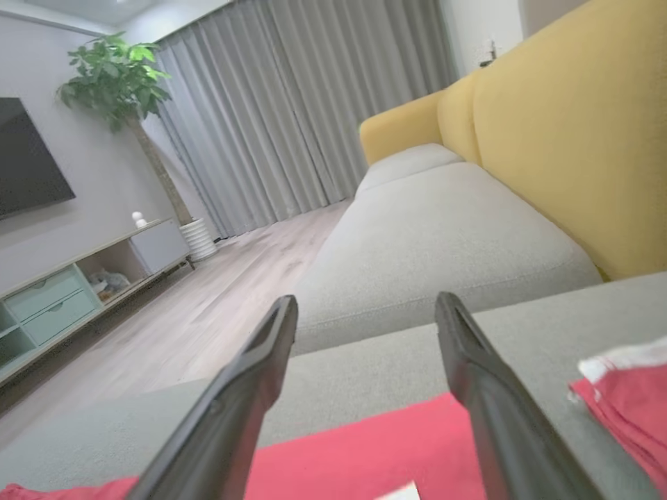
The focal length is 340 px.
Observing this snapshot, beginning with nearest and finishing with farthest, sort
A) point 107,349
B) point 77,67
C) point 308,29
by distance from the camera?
point 107,349
point 77,67
point 308,29

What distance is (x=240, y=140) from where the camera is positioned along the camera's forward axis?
3.75 metres

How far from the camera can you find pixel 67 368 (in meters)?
1.90

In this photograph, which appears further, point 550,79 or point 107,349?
point 107,349

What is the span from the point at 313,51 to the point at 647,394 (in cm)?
371.4

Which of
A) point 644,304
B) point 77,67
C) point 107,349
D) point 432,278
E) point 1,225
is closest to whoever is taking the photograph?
point 644,304

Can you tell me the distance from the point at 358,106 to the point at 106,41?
2.12 metres

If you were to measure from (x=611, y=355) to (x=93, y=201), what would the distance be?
10.957ft

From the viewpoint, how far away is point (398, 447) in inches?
8.62

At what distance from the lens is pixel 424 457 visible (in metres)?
0.20

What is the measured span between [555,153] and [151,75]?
3373 millimetres

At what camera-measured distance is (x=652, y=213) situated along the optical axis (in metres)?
0.41

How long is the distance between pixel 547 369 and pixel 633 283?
182mm

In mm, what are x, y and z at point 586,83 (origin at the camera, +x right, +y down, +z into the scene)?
(372, -247, 486)

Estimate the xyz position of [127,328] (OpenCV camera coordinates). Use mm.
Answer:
(-1274, 488, 2183)

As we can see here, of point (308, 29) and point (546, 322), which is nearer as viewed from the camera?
point (546, 322)

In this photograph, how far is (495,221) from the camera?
0.65 meters

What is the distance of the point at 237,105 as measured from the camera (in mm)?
3641

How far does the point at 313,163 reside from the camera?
3670 millimetres

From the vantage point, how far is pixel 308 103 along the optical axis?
3492 millimetres

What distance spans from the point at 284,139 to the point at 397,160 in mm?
1784

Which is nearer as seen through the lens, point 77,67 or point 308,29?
point 77,67

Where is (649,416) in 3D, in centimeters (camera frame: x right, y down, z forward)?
(15.8, 8.3, 14.9)
